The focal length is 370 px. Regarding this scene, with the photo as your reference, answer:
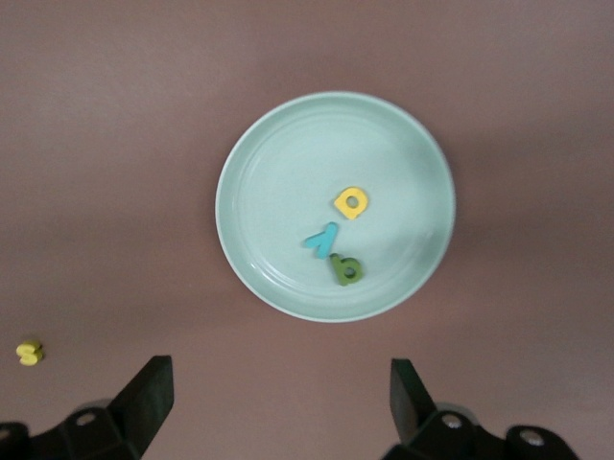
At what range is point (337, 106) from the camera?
0.954 feet

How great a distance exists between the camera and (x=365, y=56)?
11.61 inches

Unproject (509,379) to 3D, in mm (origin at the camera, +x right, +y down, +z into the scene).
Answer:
(210, 156, 386)

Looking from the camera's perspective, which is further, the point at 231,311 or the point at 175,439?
the point at 175,439

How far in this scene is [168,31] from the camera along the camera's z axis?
293 millimetres

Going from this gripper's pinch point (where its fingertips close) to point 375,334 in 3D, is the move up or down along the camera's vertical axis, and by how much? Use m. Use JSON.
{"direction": "down", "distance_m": 0.045}

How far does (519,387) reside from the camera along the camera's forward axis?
388 mm

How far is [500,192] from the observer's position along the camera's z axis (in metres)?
0.325

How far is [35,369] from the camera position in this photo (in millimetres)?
401

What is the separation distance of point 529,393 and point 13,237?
54.4 cm

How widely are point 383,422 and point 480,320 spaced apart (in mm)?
157

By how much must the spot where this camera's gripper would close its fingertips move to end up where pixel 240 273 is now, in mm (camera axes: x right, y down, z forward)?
(-50, -23, 164)

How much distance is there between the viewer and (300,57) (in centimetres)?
29.7

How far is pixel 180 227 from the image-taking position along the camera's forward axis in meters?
0.345

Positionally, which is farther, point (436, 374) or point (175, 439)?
point (175, 439)

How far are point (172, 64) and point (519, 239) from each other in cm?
33.8

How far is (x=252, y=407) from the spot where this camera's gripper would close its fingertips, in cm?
28.4

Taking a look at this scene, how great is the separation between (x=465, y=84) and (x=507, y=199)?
0.351 ft

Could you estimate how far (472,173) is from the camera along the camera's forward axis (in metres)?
0.321

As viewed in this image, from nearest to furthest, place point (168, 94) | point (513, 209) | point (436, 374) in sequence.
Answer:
point (168, 94) → point (513, 209) → point (436, 374)

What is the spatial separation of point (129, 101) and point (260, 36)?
122mm

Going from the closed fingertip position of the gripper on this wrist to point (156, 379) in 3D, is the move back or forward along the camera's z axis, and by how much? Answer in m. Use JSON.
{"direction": "back", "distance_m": 0.030}

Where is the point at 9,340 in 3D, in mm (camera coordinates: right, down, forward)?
(-319, 116, 390)

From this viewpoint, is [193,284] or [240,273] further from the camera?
[193,284]

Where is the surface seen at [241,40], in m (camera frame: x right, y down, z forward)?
(-0.054, -0.152, 0.294)

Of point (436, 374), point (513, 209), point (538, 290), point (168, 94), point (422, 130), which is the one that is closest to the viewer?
point (422, 130)

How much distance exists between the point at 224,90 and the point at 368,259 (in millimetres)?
193
